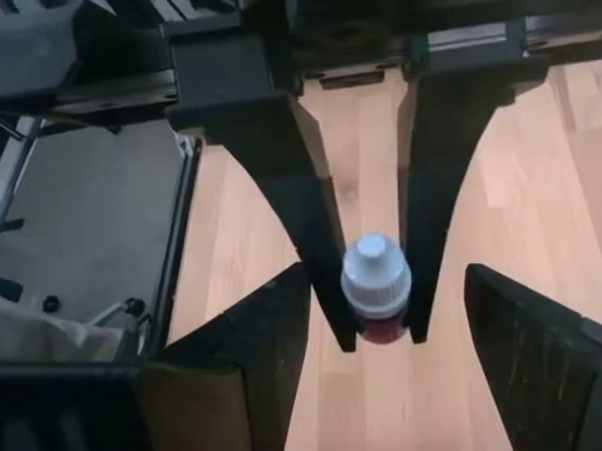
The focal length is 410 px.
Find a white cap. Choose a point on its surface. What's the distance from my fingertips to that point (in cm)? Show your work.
Where the fingertips would meet: pixel (385, 294), depth ≈ 10.9 cm
White cap: pixel (376, 273), depth ≈ 9.8 cm
Forward = object depth - fingertip depth = 9.8 - 10.9 = -1.1 cm
Right of the fingertips ≈ -0.3 cm
Down from the fingertips ≈ -0.7 cm
Distance = √(forward² + right² + down²) = √((-1.1)² + (-0.3)² + (-0.7)²) = 1.3 cm
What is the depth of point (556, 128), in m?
0.46
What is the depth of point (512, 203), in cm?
43.1
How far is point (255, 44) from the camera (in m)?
0.09
